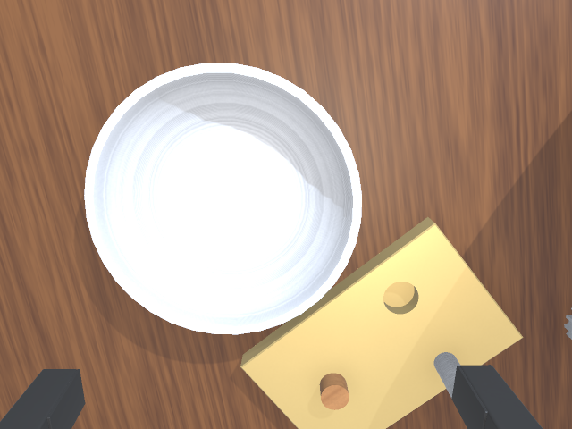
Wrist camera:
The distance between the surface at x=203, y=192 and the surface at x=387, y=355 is 9 centimetres.
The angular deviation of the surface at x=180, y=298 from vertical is 38°.
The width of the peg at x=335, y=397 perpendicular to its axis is 1 centimetre.
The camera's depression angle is 77°.
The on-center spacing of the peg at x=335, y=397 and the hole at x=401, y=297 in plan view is 4 centimetres.
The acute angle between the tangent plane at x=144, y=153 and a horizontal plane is 39°.
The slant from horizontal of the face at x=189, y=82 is 59°.
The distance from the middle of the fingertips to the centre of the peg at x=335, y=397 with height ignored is 5 centimetres.
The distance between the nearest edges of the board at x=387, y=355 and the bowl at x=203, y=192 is 1 centimetre.
